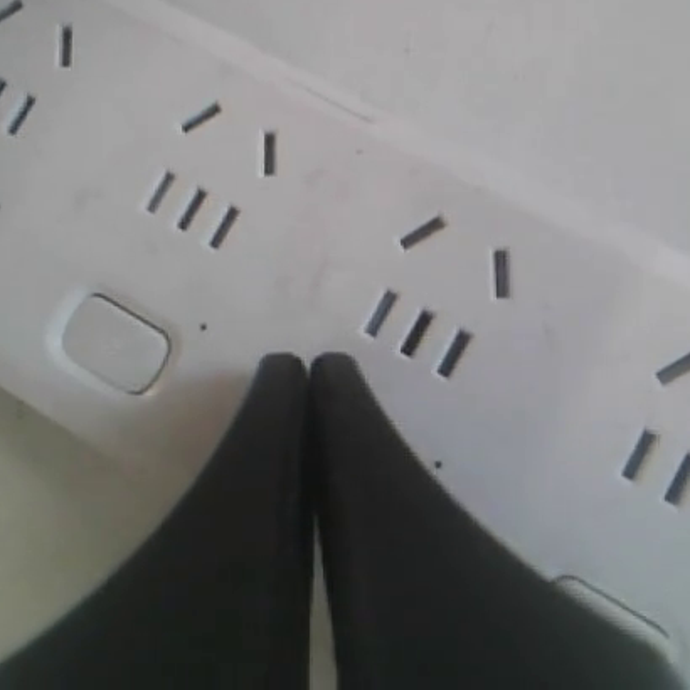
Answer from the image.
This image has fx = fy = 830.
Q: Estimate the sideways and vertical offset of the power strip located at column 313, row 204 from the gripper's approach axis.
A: right 0.4cm, up 3.7cm
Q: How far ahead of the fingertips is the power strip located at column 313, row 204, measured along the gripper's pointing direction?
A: 1.4cm
